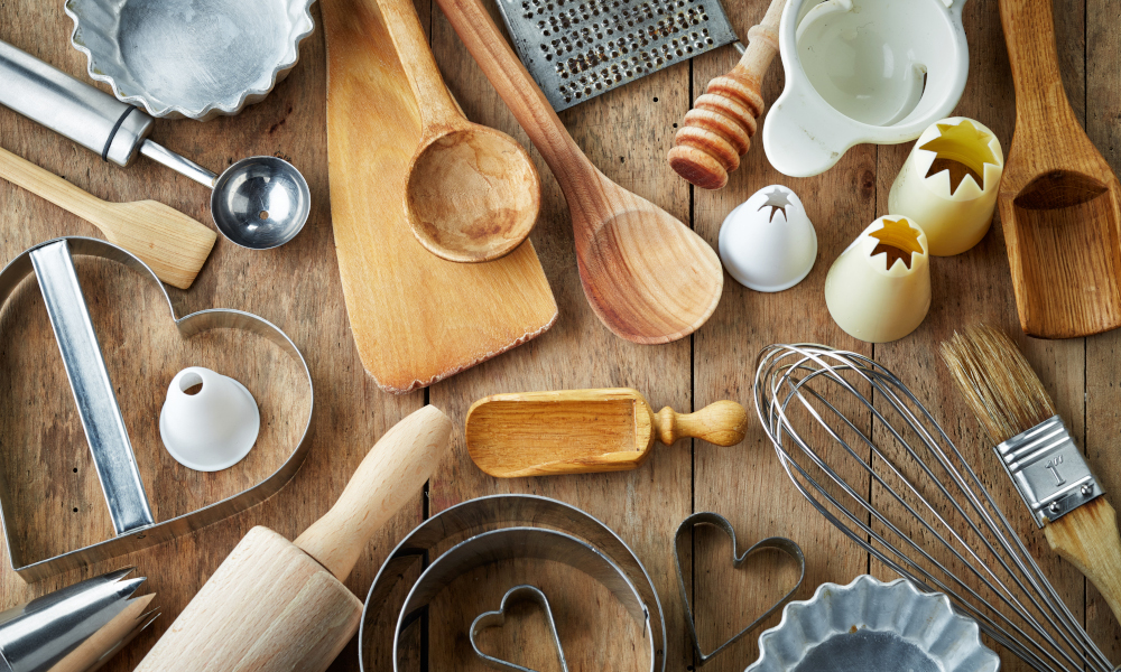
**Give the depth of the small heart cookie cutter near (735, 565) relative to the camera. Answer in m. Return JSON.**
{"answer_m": 0.513}

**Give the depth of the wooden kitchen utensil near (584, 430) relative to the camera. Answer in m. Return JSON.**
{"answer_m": 0.517}

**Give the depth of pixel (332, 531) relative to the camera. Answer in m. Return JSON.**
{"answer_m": 0.464}

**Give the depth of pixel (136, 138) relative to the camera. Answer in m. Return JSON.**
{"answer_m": 0.533}

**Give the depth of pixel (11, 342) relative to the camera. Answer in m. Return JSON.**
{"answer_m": 0.526}

